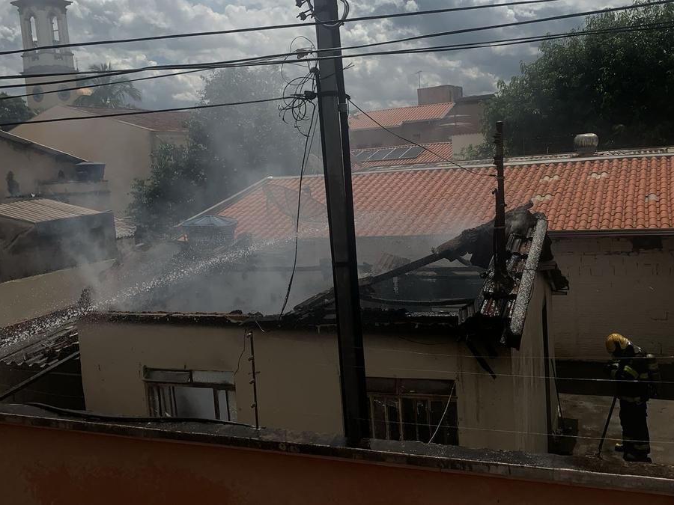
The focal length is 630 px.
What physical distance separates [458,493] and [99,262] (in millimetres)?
15550

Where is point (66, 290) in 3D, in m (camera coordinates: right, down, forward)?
(-6.83, 0.96, 15.95)

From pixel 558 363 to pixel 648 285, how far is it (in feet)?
8.62

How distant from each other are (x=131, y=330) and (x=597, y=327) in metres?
10.6

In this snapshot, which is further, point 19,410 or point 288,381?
point 288,381

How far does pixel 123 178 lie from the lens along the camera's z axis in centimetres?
3260

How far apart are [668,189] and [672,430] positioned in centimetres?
718

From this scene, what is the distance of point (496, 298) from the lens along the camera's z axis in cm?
663

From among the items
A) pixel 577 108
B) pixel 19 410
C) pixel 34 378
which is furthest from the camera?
pixel 577 108

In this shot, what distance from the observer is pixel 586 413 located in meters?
11.3

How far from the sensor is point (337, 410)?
724cm

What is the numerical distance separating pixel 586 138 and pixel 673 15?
32.7 feet

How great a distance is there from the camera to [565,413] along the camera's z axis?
11352 mm

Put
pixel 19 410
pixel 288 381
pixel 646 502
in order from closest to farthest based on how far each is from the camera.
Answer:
pixel 646 502, pixel 19 410, pixel 288 381

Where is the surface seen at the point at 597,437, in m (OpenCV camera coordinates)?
(4.24, 3.01, 10.25)

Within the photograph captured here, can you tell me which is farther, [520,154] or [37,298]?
[520,154]

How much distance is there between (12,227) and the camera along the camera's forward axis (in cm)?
1783

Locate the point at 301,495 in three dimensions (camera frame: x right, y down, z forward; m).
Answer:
(-0.28, 1.91, 4.95)

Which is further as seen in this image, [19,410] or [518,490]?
[19,410]

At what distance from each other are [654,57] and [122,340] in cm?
2328

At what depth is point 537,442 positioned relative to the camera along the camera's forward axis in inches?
332

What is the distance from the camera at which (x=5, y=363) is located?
957 cm

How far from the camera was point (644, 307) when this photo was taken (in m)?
14.0
